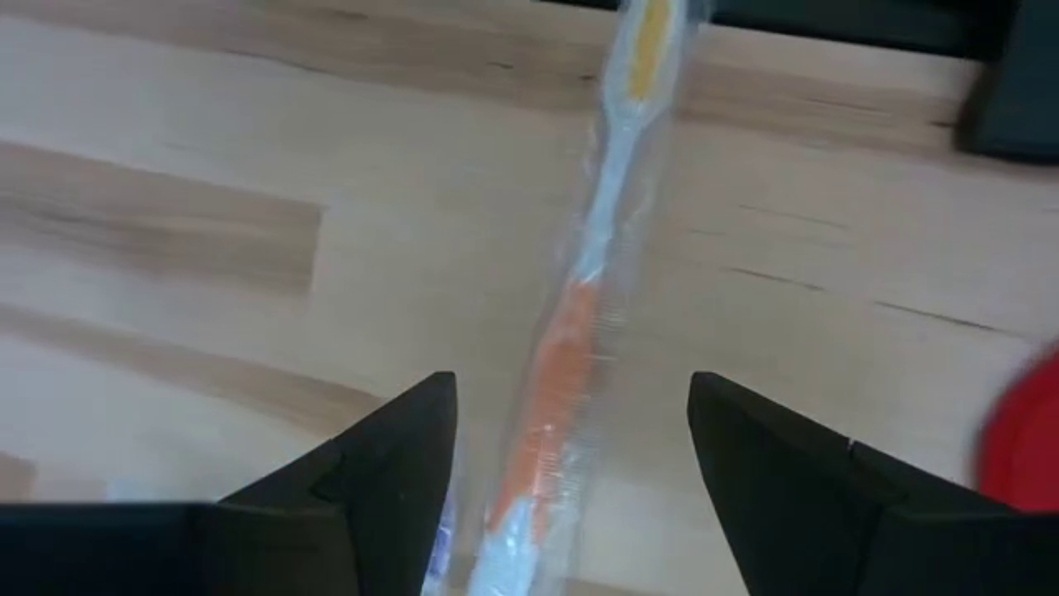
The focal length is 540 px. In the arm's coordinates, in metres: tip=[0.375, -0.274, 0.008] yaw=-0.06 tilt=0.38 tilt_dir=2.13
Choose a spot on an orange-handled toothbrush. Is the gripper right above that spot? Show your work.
Orange-handled toothbrush: at (563, 355)
Where the gripper would land: (590, 385)
Gap right in the picture ≈ -0.005 m
Gap up in the picture ≈ 0.007 m
Picture right, in the arm's axes = (cos(yaw), sin(yaw)) = (cos(-0.06), sin(-0.06)) = (0.998, -0.060)
Picture up, in the arm's axes = (-sin(yaw), cos(yaw)) = (0.060, 0.998)
Move = gap right * picture right + gap up * picture up = -0.005 * (0.998, -0.060) + 0.007 * (0.060, 0.998) = (-0.005, 0.007) m
Target = tip + move = (0.375, -0.274) + (-0.005, 0.007) = (0.370, -0.267) m
Length of the move = sqrt((-0.005)^2 + 0.007^2) = 0.009 m
Lined up (within 0.02 m)? 0.009 < 0.02, so yes
